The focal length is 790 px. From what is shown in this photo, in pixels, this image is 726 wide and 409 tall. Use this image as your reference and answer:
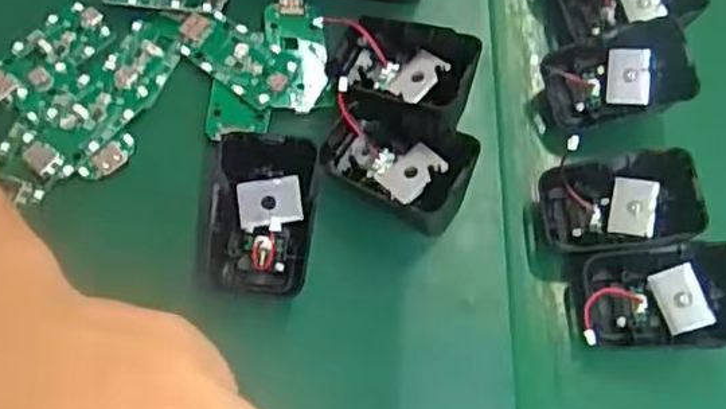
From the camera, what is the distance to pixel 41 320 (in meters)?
0.280

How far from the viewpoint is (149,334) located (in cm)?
28.8

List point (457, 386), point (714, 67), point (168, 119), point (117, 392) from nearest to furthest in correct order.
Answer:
point (117, 392)
point (457, 386)
point (168, 119)
point (714, 67)

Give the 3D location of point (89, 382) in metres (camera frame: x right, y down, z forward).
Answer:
(-0.090, 0.059, 0.270)

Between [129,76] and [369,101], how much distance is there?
12.0 cm

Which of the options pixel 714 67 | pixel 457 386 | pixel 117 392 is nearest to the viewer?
pixel 117 392

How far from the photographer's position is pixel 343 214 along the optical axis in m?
0.356

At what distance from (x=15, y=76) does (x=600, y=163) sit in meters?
0.285

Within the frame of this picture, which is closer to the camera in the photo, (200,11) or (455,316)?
(455,316)

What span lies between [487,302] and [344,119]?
0.346ft

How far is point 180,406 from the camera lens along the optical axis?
27.2cm

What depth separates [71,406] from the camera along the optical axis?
0.268m

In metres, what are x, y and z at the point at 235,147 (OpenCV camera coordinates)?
(-0.054, -0.025, 0.342)

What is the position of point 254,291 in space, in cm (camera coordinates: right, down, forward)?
(-4.7, 3.7, 35.0)

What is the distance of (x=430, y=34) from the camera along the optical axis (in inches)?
14.67

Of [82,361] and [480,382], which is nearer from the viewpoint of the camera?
[82,361]

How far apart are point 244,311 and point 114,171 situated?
0.307 ft

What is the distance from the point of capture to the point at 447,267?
1.174 ft

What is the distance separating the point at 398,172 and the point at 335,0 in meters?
0.113

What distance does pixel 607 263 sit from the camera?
35.3 centimetres

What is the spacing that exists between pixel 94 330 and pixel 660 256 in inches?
9.35

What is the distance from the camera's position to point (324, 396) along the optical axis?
34.6 cm

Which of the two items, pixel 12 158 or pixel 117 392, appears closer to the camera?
pixel 117 392
